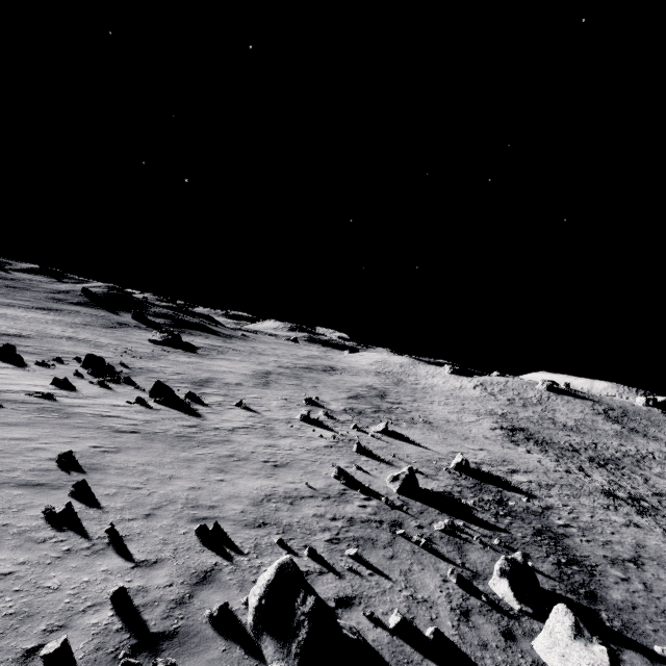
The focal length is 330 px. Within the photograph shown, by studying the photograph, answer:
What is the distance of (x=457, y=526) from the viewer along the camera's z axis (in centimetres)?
1380

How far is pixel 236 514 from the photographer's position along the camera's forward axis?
9734 millimetres

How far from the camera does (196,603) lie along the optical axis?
591 cm

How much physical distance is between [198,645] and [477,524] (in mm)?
12967

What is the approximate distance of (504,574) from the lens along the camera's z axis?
32.2 feet

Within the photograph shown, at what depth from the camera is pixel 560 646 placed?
23.7ft

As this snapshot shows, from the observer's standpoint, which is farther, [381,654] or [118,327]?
[118,327]

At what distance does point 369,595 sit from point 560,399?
76.7 meters

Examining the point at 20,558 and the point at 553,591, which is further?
the point at 553,591

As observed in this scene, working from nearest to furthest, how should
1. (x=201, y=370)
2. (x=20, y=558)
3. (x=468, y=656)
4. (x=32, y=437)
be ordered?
(x=20, y=558) → (x=468, y=656) → (x=32, y=437) → (x=201, y=370)

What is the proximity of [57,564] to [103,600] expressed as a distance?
1.28 meters

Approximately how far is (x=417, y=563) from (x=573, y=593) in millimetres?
5483

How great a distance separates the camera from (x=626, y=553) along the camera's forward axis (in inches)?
604

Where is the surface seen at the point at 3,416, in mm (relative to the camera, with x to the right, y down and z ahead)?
(-12641, 3215, 12781)

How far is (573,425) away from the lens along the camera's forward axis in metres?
53.7

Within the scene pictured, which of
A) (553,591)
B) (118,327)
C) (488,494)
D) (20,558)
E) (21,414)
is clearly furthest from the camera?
(118,327)

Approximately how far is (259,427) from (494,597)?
1549cm

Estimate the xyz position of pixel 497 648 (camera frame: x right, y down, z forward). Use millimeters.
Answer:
(3593, 6880, 7254)

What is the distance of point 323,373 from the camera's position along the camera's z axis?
216 ft

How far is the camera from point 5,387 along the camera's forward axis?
57.7 feet

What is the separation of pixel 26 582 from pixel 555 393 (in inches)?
3359

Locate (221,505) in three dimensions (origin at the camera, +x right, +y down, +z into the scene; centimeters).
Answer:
(-337, 519, 1003)

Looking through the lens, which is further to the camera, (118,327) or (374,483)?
(118,327)
